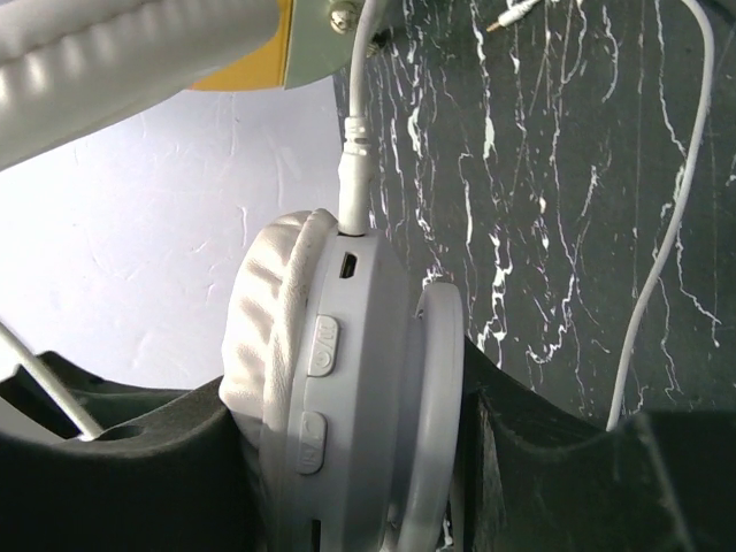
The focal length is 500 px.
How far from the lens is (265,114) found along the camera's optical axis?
69.9cm

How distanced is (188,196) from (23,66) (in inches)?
24.36

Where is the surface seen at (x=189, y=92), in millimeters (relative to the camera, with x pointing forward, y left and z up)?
(666, 233, 240)

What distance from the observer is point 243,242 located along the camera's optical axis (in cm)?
73.0

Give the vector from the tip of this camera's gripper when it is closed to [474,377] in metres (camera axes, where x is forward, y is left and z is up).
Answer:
(-0.048, -0.021, -0.002)

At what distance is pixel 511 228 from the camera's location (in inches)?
12.71

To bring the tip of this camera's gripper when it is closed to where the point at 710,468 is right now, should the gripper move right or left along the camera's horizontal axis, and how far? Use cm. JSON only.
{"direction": "right", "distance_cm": 2.2}

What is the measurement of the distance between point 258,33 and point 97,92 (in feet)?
0.121

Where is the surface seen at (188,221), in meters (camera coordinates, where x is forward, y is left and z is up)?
(0.701, 0.247, 0.075)

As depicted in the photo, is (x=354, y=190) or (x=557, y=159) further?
(x=557, y=159)

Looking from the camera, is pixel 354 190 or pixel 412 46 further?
pixel 412 46

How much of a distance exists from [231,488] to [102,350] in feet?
2.343

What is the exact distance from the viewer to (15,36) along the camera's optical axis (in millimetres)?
103

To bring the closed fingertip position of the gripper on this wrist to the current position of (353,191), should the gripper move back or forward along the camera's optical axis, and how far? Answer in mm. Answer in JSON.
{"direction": "back", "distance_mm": 49}

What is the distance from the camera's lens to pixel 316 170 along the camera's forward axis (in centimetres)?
73.8

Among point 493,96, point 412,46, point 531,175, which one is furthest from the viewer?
point 412,46

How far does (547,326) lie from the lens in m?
0.304

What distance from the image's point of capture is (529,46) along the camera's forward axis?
271mm

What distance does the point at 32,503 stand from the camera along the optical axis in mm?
43

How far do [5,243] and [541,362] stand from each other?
660 mm

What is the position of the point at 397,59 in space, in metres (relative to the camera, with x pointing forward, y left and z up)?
(0.446, -0.027, 0.194)

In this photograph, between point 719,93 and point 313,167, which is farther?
point 313,167

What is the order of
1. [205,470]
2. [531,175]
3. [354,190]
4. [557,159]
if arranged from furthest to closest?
[531,175]
[557,159]
[354,190]
[205,470]

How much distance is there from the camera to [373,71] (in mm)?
511

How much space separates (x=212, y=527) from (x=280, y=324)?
33 mm

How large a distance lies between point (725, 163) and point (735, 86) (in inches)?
1.05

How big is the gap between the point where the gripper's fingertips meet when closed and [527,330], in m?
0.209
